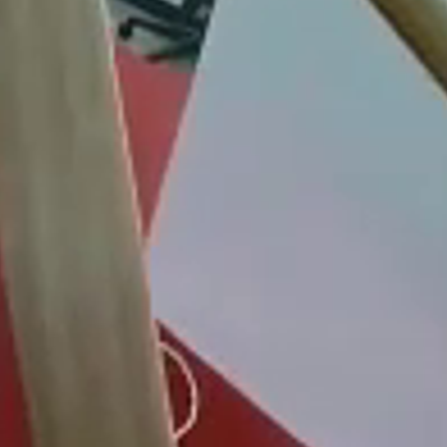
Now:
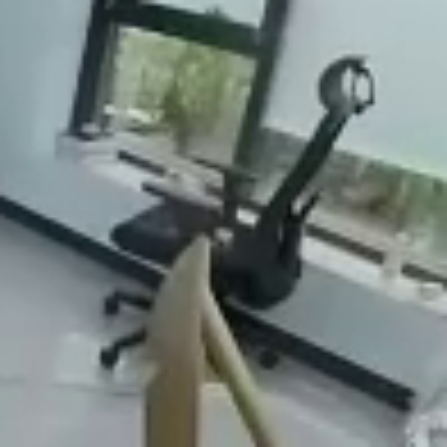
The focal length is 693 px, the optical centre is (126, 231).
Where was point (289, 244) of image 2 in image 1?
out of view
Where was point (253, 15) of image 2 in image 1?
out of view
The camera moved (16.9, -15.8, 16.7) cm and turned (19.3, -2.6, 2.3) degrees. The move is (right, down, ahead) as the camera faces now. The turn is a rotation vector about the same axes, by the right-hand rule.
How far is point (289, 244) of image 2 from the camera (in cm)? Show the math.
In image 1: out of view, so can't triangulate
Depth ≈ 225.5 cm
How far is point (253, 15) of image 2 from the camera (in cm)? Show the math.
In image 1: out of view, so can't triangulate
Depth ≈ 291.8 cm
